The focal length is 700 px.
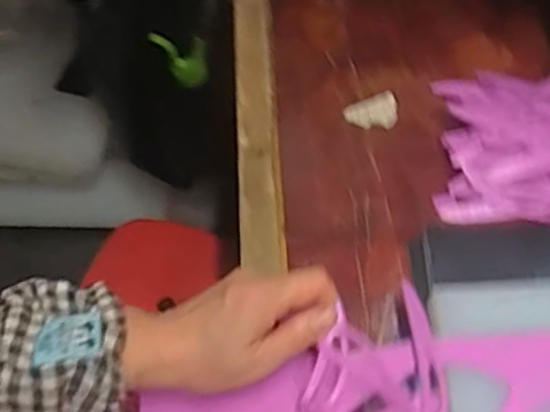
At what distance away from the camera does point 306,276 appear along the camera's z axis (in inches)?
16.41

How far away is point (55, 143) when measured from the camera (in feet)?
4.62

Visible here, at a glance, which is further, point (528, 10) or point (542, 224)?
point (528, 10)

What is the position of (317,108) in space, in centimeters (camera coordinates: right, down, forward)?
(3.6, -8.2, 59.0)

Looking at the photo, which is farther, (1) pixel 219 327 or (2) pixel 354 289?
(2) pixel 354 289

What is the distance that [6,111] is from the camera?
1.41 m

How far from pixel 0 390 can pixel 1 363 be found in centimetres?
1.5

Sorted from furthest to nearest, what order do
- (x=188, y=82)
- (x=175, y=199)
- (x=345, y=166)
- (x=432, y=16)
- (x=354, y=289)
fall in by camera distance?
(x=175, y=199) → (x=188, y=82) → (x=432, y=16) → (x=345, y=166) → (x=354, y=289)

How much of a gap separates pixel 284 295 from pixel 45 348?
0.451 feet

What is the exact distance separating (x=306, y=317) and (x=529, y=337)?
0.15 m

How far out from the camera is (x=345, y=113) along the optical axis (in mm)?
584

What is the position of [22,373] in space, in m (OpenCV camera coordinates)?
(-0.135, 0.090, 0.370)

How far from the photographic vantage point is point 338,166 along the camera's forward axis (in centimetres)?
56.1

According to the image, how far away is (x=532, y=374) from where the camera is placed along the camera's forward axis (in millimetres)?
437

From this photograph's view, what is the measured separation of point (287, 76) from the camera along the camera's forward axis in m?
0.61

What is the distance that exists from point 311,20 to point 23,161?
956 millimetres

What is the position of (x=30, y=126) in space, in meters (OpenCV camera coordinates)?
(-0.501, -0.164, 1.414)

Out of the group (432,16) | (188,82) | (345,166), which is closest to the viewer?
(345,166)

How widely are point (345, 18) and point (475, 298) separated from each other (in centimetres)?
29.4

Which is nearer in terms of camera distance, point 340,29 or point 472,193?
point 472,193

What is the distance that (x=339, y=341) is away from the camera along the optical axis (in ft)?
1.39

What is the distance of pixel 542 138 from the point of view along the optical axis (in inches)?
20.72

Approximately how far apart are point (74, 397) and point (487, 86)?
15.85 inches
